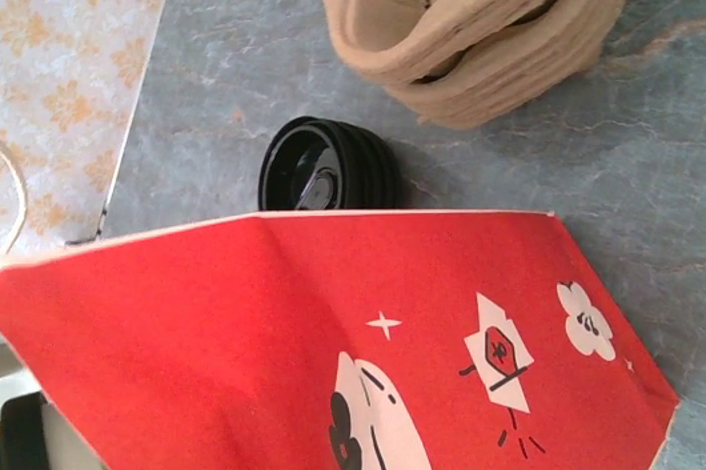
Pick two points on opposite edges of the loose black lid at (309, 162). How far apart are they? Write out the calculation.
True size: about 8.8 cm
Edges: (262, 164), (396, 161)
Size in pixels = sqrt((396 - 262)^2 + (164 - 161)^2) = 134 px
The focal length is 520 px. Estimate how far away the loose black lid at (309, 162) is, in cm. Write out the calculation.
Distance from the camera = focal length * true size / size in pixels = 520 * 8.8 / 134 = 34.1 cm
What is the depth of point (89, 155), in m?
0.651
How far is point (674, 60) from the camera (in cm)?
23.9
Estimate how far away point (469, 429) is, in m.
0.136
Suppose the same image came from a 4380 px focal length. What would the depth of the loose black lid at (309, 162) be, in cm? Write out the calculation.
Distance from the camera = focal length * true size / size in pixels = 4380 * 8.8 / 134 = 287.6 cm
